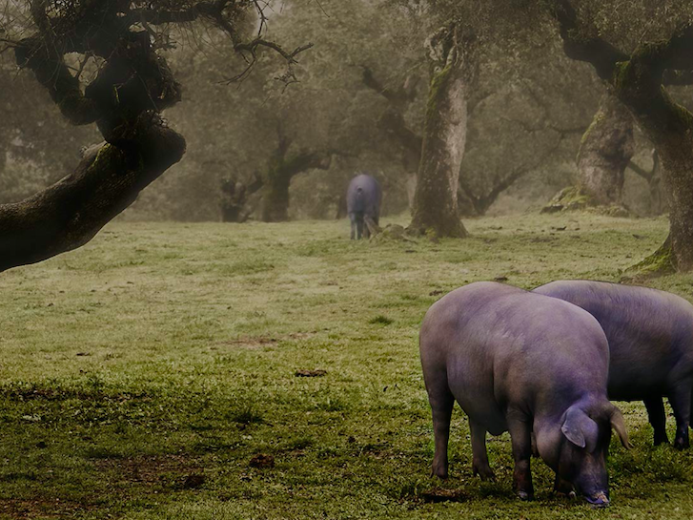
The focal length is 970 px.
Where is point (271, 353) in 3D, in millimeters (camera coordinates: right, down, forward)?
(-1291, 1601, 16566)

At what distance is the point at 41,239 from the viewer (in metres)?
13.1

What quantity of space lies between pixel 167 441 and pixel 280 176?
1458 inches

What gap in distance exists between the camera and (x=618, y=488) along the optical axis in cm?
847

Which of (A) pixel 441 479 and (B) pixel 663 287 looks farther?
(B) pixel 663 287

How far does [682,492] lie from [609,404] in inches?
51.5

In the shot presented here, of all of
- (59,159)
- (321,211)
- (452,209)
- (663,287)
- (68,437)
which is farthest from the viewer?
(321,211)

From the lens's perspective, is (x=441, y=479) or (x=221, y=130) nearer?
(x=441, y=479)

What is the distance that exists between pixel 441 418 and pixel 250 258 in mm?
19653

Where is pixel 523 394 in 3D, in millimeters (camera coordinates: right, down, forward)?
(1441, 1093, 7905)

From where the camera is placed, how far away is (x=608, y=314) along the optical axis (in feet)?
31.5

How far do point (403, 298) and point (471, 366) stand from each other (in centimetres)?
1331

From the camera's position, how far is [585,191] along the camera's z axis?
38691mm

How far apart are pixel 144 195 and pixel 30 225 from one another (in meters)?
41.1

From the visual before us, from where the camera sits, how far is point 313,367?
15.3 m

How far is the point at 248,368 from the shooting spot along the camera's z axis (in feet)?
50.1

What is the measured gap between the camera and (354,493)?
8.60m

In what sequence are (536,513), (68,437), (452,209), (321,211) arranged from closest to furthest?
(536,513) → (68,437) → (452,209) → (321,211)

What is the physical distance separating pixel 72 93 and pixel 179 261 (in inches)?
542

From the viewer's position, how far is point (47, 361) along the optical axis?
15869 mm

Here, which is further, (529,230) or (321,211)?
(321,211)

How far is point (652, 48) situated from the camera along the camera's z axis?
73.4 feet

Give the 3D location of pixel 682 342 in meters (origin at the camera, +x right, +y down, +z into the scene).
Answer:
(3.38, 0.82, 9.81)
